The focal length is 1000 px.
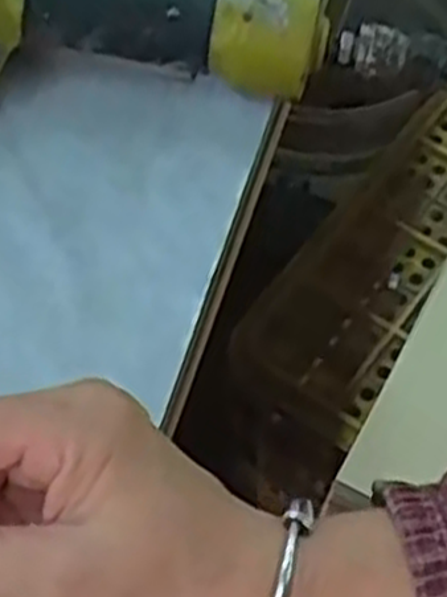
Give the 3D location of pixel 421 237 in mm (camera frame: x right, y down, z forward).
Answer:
(173, -53, 889)

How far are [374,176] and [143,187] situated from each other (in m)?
0.504

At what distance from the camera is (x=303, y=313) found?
2.716ft

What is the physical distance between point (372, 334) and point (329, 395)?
68 mm

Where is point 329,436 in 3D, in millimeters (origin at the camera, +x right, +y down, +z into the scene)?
(85, 111, 803)

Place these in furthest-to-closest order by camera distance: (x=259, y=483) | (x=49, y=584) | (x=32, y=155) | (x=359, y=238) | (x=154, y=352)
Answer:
(x=259, y=483), (x=359, y=238), (x=32, y=155), (x=154, y=352), (x=49, y=584)

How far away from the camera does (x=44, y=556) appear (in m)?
0.235

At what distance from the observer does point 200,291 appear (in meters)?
0.399

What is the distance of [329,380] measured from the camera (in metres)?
0.815

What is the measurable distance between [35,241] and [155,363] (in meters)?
0.079

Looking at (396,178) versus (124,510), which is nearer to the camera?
(124,510)

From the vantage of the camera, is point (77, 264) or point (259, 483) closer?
point (77, 264)

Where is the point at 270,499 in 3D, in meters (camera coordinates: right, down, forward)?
(0.049, 0.211, 1.041)

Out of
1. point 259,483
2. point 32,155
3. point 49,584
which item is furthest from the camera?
point 259,483

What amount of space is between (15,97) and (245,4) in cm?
11.7

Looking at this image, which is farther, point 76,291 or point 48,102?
point 48,102

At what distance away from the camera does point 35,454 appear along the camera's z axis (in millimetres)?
244

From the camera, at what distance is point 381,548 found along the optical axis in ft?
0.850

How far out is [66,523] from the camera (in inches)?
9.47

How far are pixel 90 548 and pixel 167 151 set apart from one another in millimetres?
246

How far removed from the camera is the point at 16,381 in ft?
1.284

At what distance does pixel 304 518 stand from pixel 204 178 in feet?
0.664

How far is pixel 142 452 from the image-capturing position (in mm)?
246
